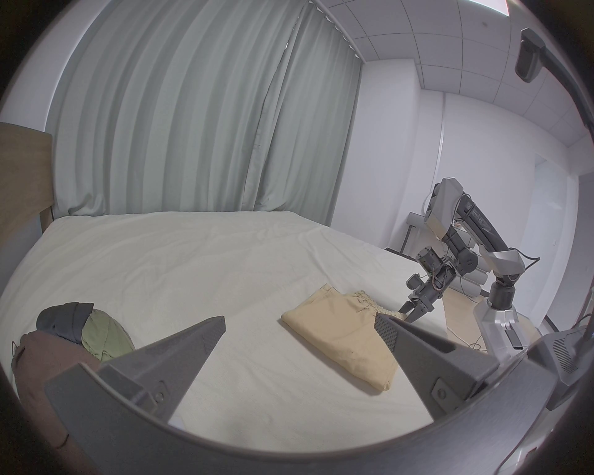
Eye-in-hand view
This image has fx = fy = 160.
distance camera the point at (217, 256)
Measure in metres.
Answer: Its depth is about 0.53 m.
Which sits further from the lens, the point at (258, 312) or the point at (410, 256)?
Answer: The point at (410, 256), by depth.
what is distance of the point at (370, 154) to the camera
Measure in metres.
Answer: Roughly 1.86 m from the viewpoint.
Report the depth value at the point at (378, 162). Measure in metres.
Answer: Its depth is about 1.84 m.
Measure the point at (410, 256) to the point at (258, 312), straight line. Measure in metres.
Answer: About 2.68 m.
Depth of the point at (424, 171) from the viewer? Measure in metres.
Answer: It's about 1.96 m away.
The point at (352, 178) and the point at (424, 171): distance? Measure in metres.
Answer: My estimate is 1.24 m.
